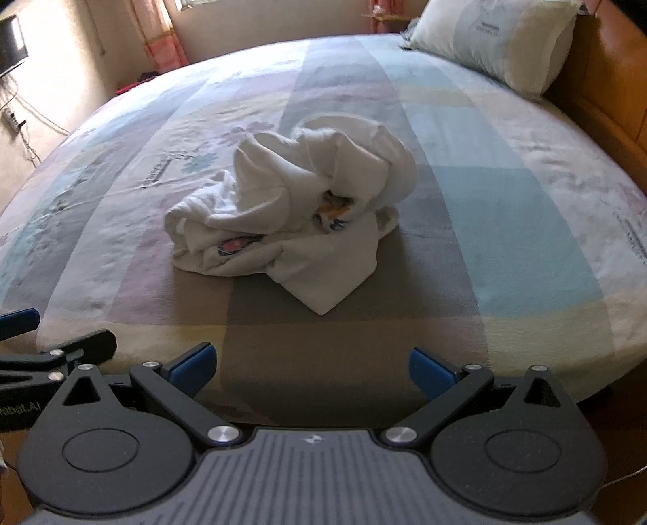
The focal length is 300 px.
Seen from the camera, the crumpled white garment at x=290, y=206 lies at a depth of 23.7 centimeters.
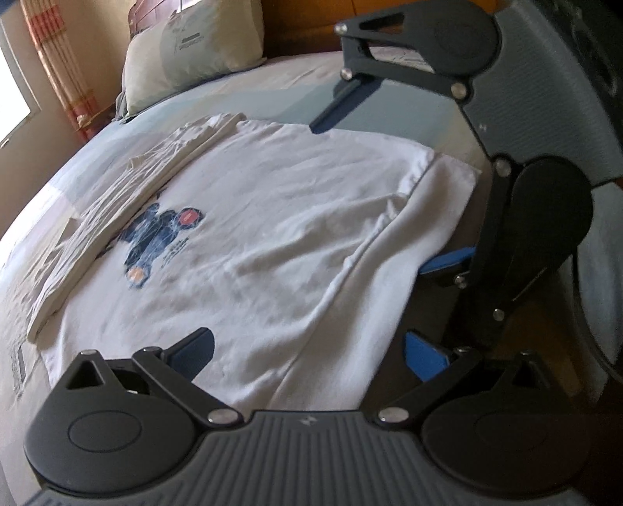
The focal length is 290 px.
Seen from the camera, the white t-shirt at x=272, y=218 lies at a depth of 24.1 centimeters.
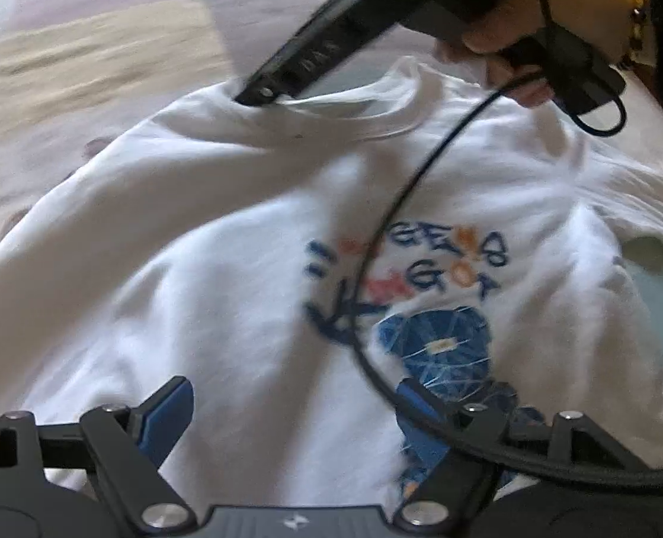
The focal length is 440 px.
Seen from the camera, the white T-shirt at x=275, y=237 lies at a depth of 23.0 centimeters.
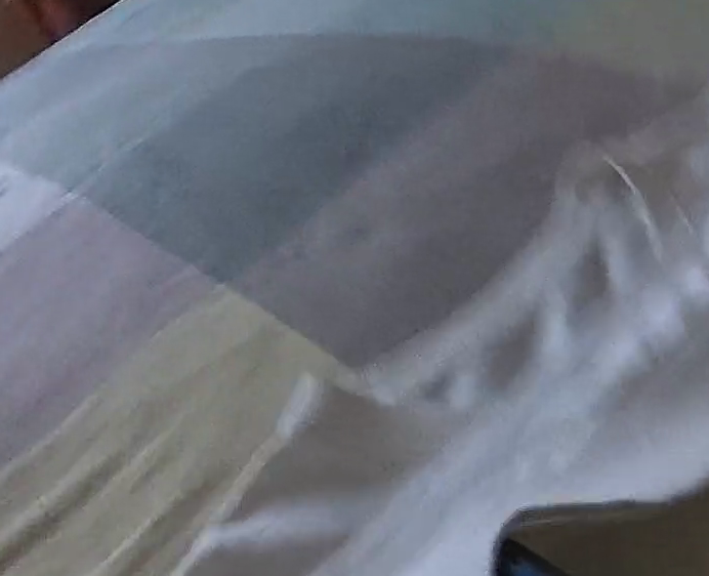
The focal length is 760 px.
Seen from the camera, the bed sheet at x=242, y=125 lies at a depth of 52.3 centimeters.
